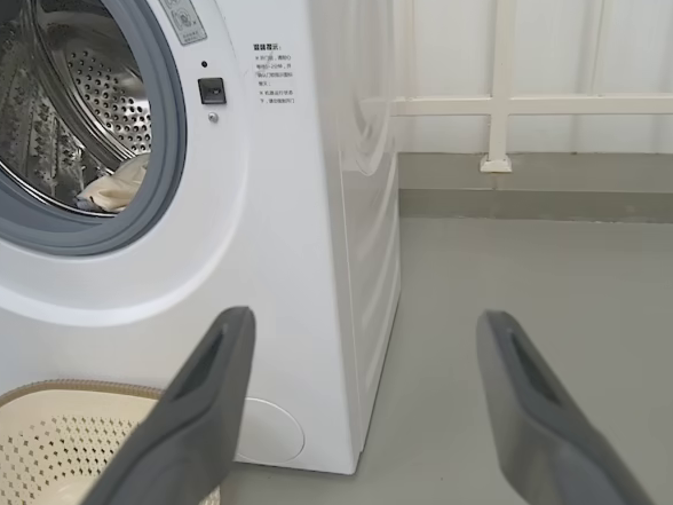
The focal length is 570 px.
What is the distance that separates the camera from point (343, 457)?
61.0cm

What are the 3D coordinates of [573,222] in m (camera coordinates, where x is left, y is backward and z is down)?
(-0.492, -1.155, -0.062)

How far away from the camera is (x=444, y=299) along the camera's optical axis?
3.094 ft

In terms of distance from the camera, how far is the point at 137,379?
616mm

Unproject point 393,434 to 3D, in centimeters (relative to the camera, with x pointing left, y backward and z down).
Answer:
(-6.9, -69.5, 22.2)

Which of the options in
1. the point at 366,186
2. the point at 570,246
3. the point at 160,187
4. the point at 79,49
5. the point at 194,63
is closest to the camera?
the point at 194,63

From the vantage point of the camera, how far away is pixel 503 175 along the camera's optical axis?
1.206m

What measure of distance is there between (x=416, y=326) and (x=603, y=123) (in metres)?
0.715

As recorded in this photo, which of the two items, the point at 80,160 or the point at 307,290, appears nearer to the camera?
the point at 307,290

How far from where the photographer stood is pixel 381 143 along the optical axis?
26.50 inches

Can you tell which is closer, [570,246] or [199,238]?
[199,238]

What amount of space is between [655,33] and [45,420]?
4.027 ft

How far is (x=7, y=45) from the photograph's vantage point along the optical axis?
712 mm

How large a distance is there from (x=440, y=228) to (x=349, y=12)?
2.411 ft

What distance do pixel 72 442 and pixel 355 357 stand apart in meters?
0.348

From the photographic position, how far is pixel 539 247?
107.3 cm

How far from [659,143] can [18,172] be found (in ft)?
4.103

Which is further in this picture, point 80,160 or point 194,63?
point 80,160

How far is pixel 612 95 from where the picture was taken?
3.619 ft

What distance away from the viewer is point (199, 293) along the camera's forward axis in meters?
0.537

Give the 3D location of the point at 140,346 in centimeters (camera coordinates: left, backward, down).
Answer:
(20.4, -59.0, 9.7)

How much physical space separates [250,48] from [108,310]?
33.0 cm

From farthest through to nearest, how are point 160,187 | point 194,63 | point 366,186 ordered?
point 366,186, point 160,187, point 194,63
